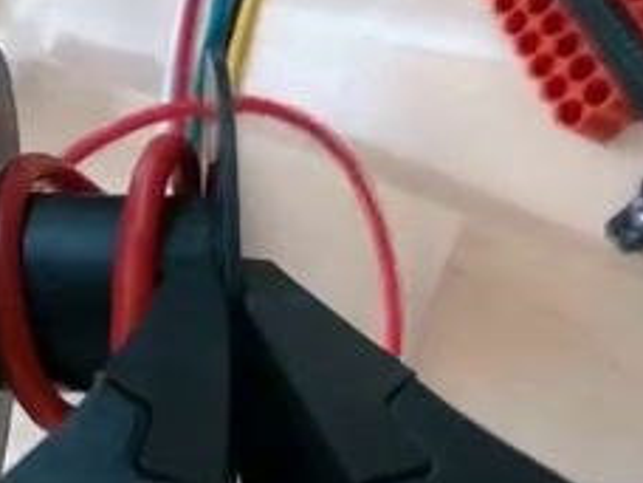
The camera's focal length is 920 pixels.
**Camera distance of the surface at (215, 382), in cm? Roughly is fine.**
7 cm

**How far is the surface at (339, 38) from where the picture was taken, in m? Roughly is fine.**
0.32 m

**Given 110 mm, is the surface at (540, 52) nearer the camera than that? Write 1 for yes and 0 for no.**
0

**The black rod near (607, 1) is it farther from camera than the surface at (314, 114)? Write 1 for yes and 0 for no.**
0

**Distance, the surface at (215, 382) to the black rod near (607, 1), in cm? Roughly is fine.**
19 cm

